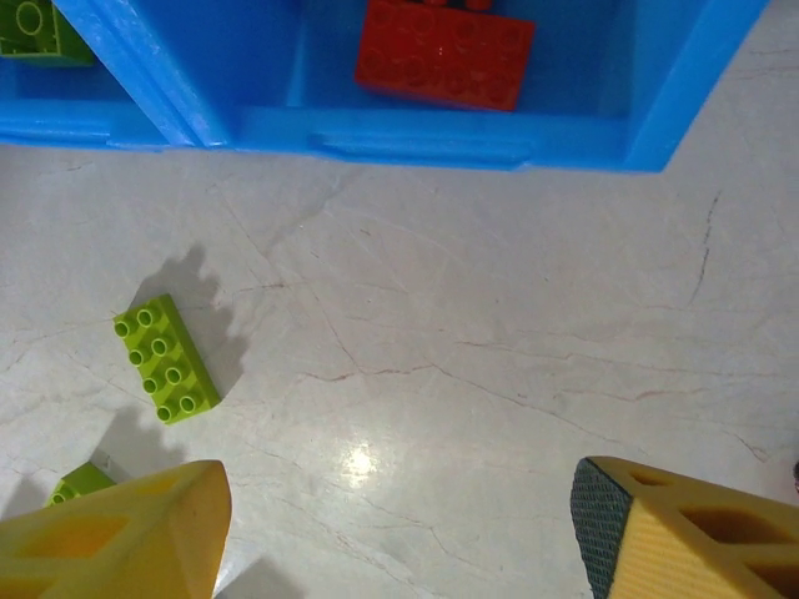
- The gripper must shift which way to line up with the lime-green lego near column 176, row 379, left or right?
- left
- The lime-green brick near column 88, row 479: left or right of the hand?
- left
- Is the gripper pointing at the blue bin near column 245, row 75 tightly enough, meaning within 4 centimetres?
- no
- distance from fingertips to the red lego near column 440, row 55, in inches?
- 6 inches
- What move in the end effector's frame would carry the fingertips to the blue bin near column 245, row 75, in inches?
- 2 inches left, 3 inches up, 5 inches forward
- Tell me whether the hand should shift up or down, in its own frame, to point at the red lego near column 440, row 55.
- up
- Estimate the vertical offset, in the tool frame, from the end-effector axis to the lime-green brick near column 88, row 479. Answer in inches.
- 6 inches down
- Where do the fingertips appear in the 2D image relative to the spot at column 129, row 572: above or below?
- above
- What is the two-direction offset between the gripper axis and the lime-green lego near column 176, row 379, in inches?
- 4 inches left, 3 inches down
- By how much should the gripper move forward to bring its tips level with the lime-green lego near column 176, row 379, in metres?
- 0.14 metres
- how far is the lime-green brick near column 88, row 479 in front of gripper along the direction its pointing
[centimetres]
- 13 centimetres
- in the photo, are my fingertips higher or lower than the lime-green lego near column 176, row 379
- lower
